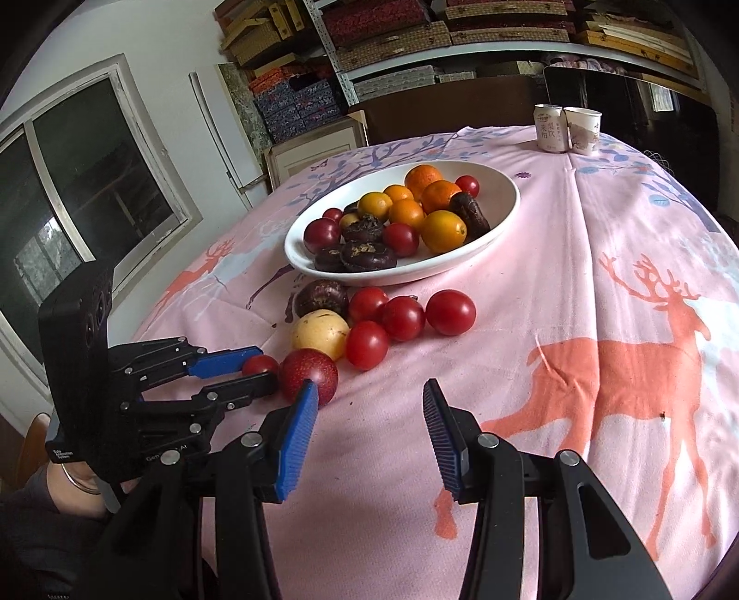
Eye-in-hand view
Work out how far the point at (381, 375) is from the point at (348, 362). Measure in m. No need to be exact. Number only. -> 0.03
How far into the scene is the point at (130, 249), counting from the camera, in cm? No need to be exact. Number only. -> 99
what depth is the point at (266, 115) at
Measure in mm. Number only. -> 1338
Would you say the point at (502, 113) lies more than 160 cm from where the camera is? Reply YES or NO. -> NO
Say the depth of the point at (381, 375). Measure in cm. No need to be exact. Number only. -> 18
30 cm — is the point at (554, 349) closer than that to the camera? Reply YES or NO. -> YES
